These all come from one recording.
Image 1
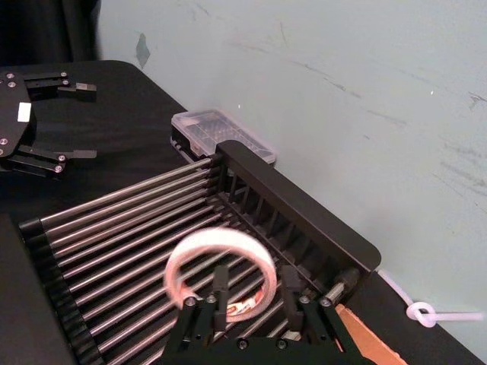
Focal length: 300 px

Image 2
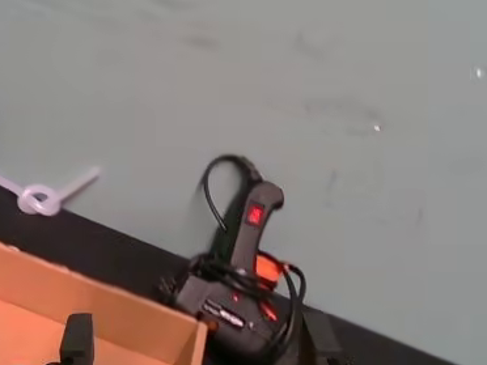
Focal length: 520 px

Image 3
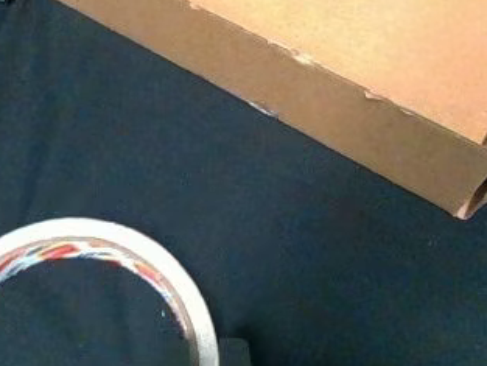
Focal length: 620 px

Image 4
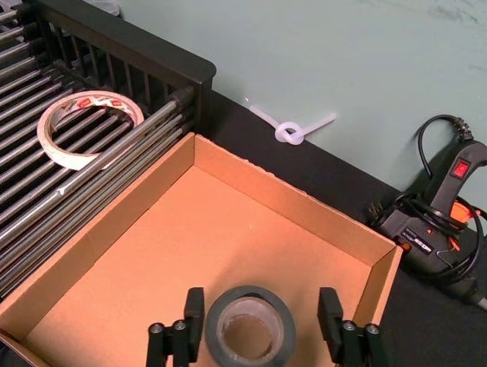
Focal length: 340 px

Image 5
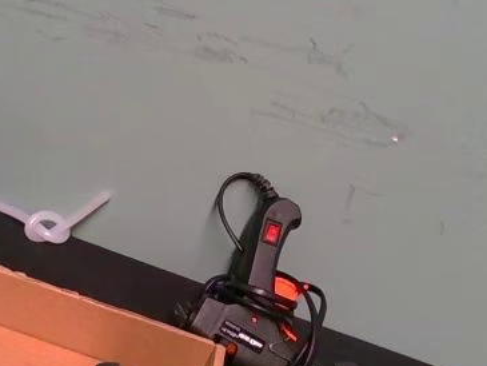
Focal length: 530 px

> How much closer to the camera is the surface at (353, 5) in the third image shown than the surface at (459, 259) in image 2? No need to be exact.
10 centimeters
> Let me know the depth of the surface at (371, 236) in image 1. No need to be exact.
36 centimeters
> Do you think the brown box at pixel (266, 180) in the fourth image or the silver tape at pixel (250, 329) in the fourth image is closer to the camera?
the silver tape
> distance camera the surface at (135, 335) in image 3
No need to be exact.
19 centimeters
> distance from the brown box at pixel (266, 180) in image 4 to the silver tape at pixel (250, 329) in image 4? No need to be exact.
12 centimeters
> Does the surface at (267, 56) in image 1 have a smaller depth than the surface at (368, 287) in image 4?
no
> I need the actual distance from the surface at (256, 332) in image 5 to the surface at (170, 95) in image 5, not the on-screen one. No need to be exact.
15 centimeters
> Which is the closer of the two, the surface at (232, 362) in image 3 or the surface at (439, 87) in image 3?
the surface at (232, 362) in image 3
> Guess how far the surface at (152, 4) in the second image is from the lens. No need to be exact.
31 centimeters
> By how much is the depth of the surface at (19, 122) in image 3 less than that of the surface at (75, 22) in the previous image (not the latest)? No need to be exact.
9 centimeters
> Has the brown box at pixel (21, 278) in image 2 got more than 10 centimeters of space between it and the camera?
yes
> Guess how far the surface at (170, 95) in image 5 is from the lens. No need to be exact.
33 centimeters
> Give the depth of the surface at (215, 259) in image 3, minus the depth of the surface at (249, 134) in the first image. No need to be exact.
-27 centimeters
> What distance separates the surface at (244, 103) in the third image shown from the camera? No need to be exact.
23 centimeters
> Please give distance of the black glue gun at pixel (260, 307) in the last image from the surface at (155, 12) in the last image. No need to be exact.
18 centimeters
